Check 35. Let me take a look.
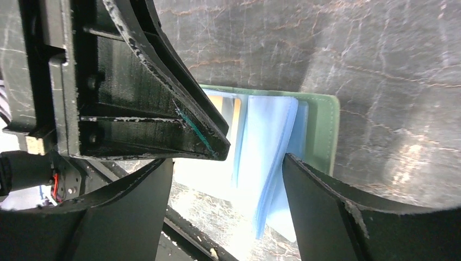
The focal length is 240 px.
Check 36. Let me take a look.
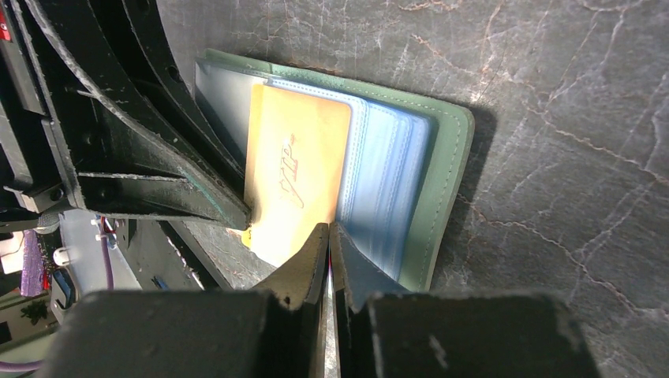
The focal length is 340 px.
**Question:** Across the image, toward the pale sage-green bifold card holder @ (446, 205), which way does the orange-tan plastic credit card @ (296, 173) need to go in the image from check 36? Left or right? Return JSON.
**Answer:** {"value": "right"}

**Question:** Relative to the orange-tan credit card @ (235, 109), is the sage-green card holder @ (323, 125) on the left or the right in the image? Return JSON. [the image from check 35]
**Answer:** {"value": "right"}

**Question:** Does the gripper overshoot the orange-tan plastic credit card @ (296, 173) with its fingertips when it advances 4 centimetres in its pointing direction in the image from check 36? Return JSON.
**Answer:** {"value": true}

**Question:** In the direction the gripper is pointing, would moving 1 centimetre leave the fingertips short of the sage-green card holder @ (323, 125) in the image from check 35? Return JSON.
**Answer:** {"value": true}

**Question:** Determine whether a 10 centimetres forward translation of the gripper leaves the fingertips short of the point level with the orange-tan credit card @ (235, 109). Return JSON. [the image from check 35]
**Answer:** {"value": false}

